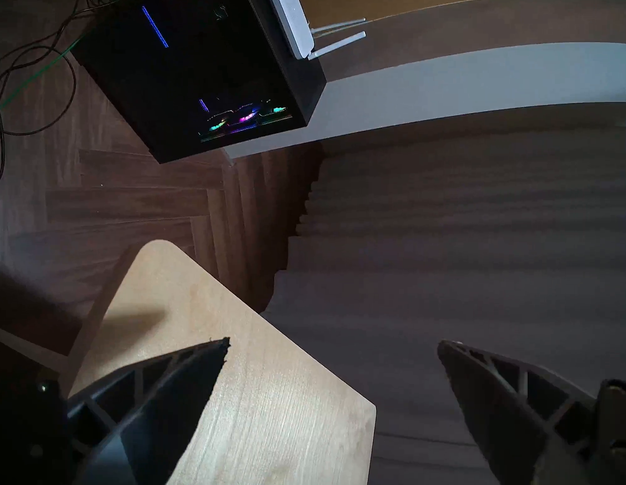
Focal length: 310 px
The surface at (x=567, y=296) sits 102.0 cm from the camera.
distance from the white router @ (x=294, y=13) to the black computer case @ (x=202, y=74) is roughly 26.5 cm
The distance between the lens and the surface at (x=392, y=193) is 172.3 cm.
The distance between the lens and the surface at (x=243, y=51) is 68.2 cm.
